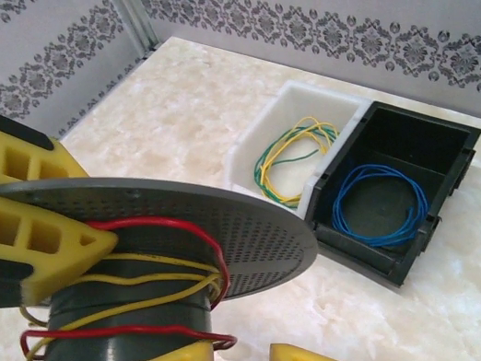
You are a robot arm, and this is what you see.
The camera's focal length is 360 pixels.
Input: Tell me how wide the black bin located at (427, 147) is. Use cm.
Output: 11.8 cm
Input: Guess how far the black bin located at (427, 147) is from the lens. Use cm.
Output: 42.5 cm
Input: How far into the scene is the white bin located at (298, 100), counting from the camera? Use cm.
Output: 49.0 cm
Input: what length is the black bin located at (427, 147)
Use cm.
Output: 18.5 cm
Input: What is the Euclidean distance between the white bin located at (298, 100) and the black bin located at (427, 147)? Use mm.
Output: 174 mm
